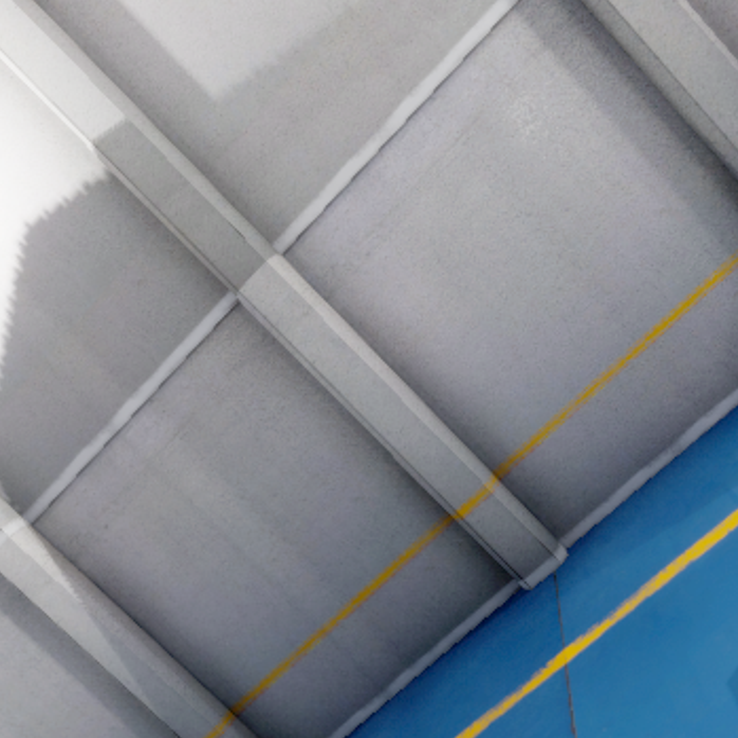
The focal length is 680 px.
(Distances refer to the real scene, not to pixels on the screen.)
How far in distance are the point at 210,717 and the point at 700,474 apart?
568 cm

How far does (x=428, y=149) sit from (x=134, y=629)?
5804mm

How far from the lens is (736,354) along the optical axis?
5889 millimetres

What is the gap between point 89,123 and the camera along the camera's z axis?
673 centimetres

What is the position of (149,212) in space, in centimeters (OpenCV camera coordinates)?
(-202, -145, 697)

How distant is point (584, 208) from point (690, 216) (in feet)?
3.11

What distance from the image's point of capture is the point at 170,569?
7.42 m

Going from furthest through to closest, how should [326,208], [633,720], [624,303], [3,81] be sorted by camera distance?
[3,81] → [326,208] → [624,303] → [633,720]

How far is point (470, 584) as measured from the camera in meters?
6.72

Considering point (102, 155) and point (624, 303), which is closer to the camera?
point (624, 303)

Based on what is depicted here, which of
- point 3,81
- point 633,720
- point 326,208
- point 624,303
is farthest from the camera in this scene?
point 3,81

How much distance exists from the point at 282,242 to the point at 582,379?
313 cm

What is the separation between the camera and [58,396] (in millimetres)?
7426

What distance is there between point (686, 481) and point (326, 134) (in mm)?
4491

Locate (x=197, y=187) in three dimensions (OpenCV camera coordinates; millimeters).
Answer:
(-1491, -1612, 6603)

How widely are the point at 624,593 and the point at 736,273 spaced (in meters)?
3.10

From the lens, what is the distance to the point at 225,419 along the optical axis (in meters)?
7.07

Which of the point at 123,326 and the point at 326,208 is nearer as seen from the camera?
the point at 326,208

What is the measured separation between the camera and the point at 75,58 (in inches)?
265

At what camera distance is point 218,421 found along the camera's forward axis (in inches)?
279

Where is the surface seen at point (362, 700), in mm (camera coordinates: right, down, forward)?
(-48, 3612, 7137)

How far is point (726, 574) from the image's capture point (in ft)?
12.9

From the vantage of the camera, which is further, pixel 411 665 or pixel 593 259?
pixel 411 665
